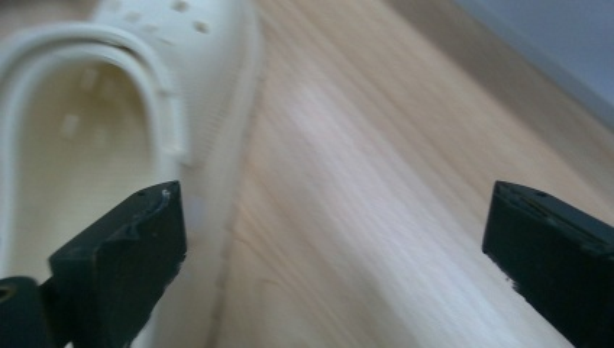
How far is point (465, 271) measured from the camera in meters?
0.171

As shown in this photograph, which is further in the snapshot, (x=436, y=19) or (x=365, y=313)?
(x=436, y=19)

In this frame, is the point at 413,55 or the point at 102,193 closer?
the point at 102,193

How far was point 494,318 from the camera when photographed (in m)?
0.162

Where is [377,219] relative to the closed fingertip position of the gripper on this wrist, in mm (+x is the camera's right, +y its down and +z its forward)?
(33, 18, 72)

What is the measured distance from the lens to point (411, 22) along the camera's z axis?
0.239 meters

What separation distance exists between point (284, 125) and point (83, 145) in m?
0.118

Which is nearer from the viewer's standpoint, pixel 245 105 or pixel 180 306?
pixel 180 306

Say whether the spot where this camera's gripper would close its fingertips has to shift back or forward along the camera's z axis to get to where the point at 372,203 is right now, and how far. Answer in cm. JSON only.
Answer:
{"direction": "forward", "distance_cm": 7.6}

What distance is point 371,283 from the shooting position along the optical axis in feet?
0.564

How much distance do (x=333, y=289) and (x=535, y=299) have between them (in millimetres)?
109

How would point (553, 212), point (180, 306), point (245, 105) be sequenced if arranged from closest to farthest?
point (553, 212)
point (180, 306)
point (245, 105)

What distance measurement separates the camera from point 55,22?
26.9 centimetres

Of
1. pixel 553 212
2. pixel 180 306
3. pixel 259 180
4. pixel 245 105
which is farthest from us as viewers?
pixel 245 105

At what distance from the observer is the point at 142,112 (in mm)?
189

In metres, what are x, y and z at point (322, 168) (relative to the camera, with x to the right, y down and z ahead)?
(0.010, -0.004, 0.198)

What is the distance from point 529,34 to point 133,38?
0.822 feet

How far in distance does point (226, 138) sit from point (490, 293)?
180mm

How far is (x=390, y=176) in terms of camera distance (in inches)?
7.62

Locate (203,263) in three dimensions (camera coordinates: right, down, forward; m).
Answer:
(-0.057, 0.049, 0.175)

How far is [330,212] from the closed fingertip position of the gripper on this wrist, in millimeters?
77

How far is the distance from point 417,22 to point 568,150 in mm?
135

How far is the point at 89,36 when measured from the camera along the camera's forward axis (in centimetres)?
11.0

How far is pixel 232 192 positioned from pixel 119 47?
103mm

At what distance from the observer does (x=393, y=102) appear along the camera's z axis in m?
0.213

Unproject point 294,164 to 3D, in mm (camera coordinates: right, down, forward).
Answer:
(-7, -7, 201)

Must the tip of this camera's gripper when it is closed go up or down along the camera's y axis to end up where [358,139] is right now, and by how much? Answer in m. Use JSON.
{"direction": "up", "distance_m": 0.031}
